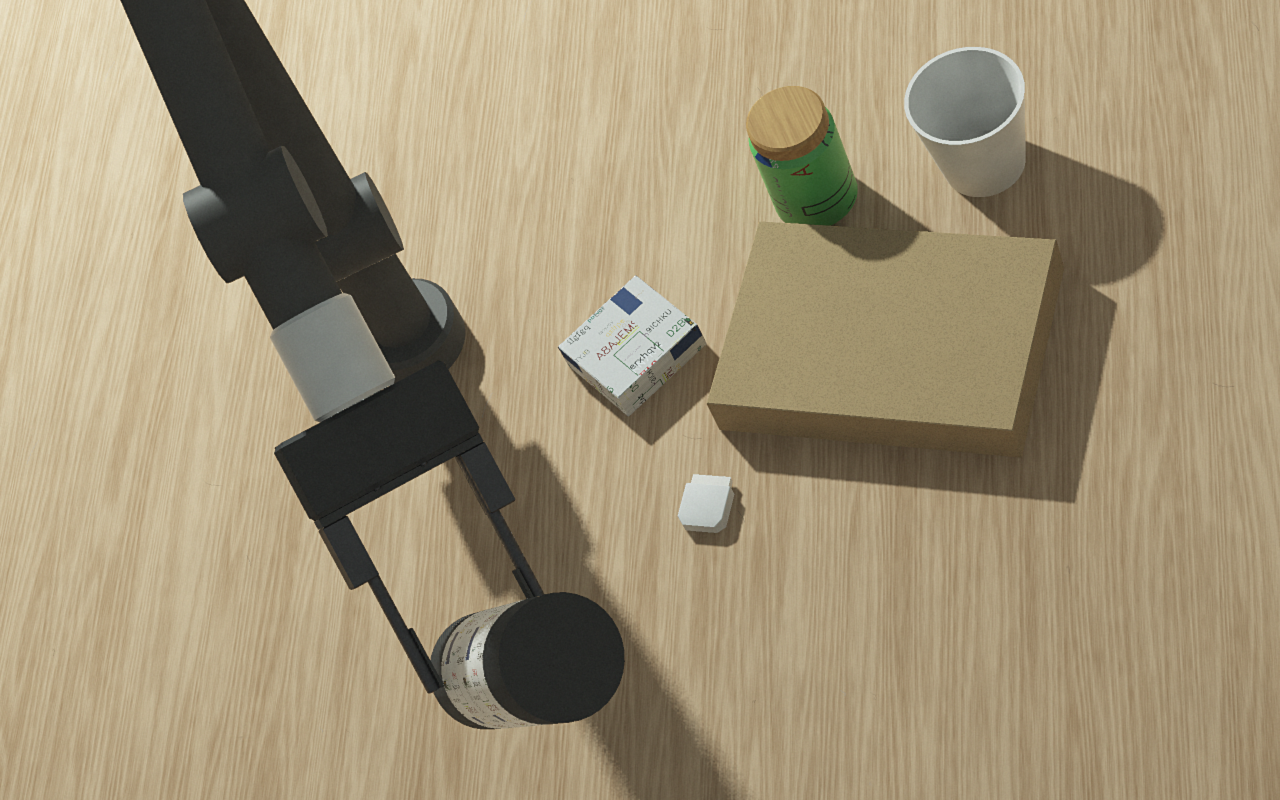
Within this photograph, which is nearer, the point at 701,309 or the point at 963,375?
the point at 963,375

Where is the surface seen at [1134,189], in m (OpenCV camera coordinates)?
(0.365, -0.155, 2.007)

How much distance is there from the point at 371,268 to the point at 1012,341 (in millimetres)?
470

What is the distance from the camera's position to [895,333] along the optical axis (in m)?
1.954

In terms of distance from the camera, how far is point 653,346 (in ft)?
6.630

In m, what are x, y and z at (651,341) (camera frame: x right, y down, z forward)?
(0.009, -0.043, 2.024)

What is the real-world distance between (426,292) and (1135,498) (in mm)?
574

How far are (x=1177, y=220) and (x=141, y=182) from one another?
871mm

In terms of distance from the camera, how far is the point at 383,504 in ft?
6.727

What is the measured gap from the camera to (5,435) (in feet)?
7.189

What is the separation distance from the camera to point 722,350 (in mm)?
1988

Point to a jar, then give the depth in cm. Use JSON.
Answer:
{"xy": [801, 157], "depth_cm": 199.5}

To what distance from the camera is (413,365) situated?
207.1 cm

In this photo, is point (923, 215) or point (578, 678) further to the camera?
point (923, 215)

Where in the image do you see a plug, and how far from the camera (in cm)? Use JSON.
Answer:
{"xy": [706, 503], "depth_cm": 195.5}

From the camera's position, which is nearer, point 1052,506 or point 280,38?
point 1052,506

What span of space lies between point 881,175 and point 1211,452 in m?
0.358

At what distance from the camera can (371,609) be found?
78.90 inches

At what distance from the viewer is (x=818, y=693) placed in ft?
6.117
